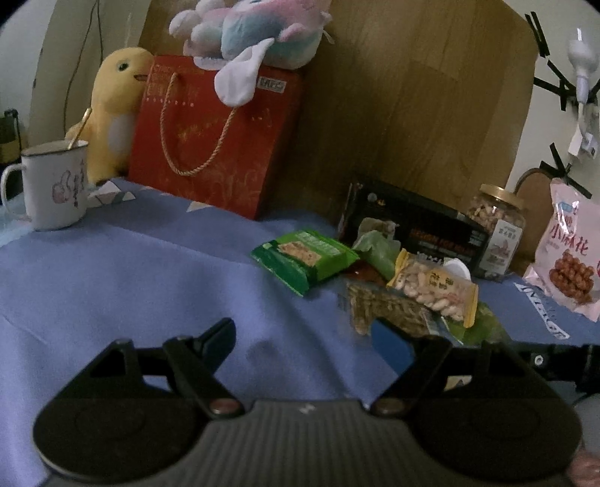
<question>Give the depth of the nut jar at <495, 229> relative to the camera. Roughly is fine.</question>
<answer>36 centimeters</answer>
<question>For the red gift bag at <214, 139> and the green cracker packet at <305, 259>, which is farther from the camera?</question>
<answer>the red gift bag</answer>
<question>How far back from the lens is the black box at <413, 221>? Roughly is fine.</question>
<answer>32 centimeters</answer>
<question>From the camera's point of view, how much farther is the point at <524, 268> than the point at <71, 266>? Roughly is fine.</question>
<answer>29 centimeters</answer>
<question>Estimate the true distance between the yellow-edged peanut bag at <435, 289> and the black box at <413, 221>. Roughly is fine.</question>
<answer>11 centimeters</answer>
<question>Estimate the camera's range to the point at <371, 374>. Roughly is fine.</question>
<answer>16 centimeters</answer>
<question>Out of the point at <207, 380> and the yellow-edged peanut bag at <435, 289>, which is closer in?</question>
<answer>the point at <207, 380></answer>
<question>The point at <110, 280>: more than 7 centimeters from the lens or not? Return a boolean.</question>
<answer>true</answer>
